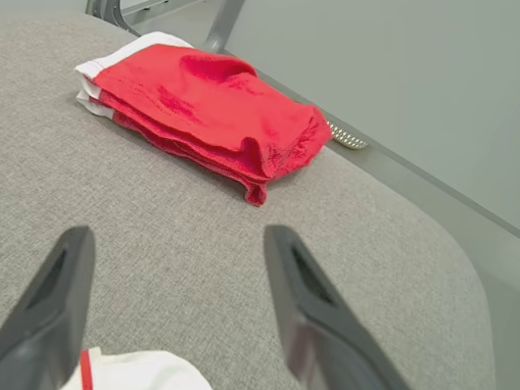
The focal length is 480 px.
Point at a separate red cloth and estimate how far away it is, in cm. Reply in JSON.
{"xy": [183, 94], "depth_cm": 34.3}
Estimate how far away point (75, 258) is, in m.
0.098
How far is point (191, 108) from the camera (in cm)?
33.9
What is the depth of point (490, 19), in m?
0.891
